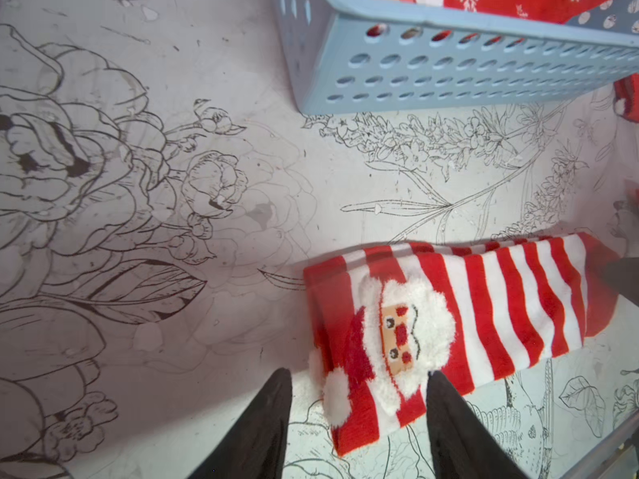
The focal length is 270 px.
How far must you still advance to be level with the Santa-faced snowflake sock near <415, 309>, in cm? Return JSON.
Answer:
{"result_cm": 5.3}
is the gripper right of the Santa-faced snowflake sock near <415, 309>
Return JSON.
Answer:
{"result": false}
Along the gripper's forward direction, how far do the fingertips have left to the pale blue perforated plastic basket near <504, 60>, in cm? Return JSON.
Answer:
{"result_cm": 9.6}
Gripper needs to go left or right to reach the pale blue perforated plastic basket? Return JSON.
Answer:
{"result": "right"}
